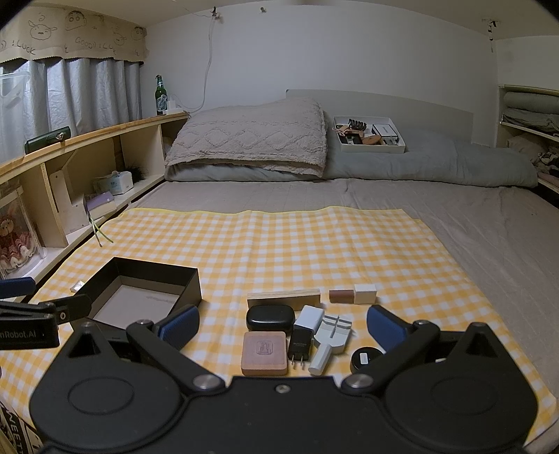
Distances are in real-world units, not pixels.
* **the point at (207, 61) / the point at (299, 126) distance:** 29.2 in
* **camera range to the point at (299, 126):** 40.8 in
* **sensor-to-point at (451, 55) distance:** 40.2 in
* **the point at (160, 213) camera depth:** 31.6 in
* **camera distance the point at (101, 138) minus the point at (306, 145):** -14.2 in
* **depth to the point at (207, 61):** 45.9 in
